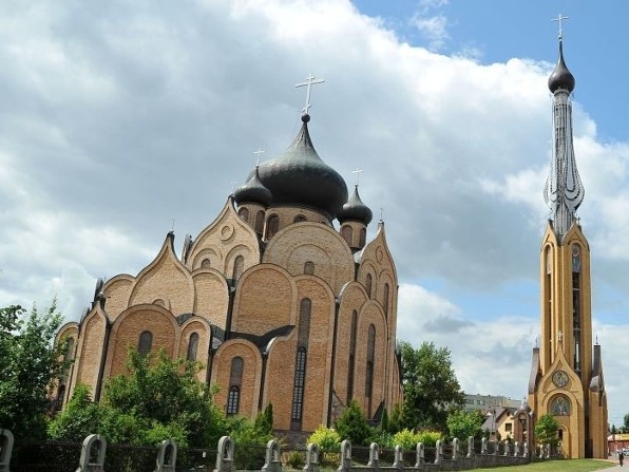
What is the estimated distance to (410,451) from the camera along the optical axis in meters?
25.8

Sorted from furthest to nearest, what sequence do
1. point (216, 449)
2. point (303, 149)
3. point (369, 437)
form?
1. point (303, 149)
2. point (369, 437)
3. point (216, 449)

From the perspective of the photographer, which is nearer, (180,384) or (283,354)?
(180,384)

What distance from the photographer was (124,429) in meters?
17.6

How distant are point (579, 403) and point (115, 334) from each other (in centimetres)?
3511

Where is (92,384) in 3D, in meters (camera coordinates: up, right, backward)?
(-7.00, -10.45, -30.94)

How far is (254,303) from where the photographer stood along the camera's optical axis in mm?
33870

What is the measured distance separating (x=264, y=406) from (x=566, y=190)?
126 ft

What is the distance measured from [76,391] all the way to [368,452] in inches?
413

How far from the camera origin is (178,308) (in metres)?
34.5

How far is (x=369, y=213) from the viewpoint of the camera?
4222 cm

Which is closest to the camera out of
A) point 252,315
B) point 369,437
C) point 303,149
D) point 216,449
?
point 216,449

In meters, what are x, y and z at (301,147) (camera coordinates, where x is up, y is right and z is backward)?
(5.77, -0.86, -42.81)

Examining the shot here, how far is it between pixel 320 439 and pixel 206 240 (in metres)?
17.4

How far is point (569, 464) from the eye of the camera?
3634 centimetres

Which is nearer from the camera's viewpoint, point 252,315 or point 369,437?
point 369,437

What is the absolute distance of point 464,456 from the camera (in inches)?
1167

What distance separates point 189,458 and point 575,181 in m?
49.2

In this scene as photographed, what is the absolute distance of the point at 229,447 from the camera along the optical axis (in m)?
18.0

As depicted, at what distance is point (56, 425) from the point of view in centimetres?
1744

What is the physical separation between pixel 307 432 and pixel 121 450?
17121 millimetres

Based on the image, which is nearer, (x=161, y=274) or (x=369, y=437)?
(x=369, y=437)

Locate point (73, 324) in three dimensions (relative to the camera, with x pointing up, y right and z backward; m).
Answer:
(-4.57, -12.44, -33.92)
